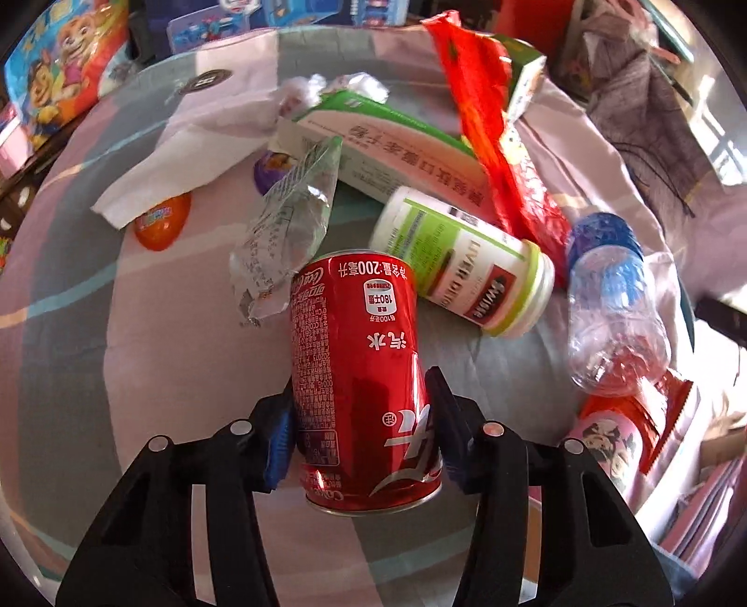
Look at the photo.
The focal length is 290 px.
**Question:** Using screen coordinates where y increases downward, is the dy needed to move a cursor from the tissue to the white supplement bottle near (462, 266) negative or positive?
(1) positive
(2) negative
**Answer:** 1

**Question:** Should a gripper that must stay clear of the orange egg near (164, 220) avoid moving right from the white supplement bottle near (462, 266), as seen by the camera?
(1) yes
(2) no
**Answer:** 2

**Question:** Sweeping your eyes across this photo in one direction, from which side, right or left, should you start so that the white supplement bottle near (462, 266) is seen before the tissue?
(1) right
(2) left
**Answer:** 1

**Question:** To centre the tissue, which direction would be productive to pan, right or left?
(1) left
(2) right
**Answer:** 1

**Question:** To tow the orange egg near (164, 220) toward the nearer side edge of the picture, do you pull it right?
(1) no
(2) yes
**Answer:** 1

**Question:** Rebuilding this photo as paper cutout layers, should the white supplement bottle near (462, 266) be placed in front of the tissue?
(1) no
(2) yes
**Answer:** 2

